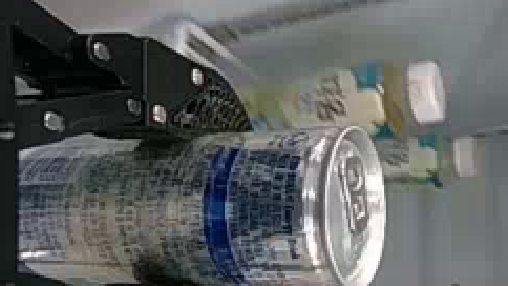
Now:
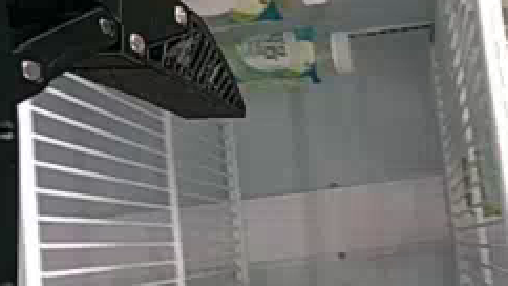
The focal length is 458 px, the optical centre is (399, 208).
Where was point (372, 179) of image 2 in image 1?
[498, 285]
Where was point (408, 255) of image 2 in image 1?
out of view
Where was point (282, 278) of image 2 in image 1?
out of view
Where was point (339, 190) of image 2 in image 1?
out of view
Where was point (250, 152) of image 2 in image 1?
hidden
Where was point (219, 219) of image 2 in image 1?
out of view
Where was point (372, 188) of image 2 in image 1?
out of view
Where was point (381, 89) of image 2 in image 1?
out of view
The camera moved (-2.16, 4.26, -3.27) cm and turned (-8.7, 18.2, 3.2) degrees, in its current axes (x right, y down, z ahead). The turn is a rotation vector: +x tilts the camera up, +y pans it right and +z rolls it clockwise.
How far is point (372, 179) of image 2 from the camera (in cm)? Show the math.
In image 1: (498, 285)
Lens distortion: small
Corrected for the turn = (498, 285) rotated by (8.7, -18.2, -3.2) degrees = (352, 212)
Disparity in y = 212 − 179 = 33 px
Pixels from centre = 212 − 208 = 4 px
Depth = (focal length × move down − pixels from centre × move ahead) / disparity = (458 × 4.26 − 4 × (-3.27)) / 33 = (1951.08 − (-13.08)) / 33 = 1964.16 / 33 = 59.5 cm
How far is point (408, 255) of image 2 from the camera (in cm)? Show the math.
In image 1: out of view, so can't triangulate
Depth by eye ≈ 59.3 cm
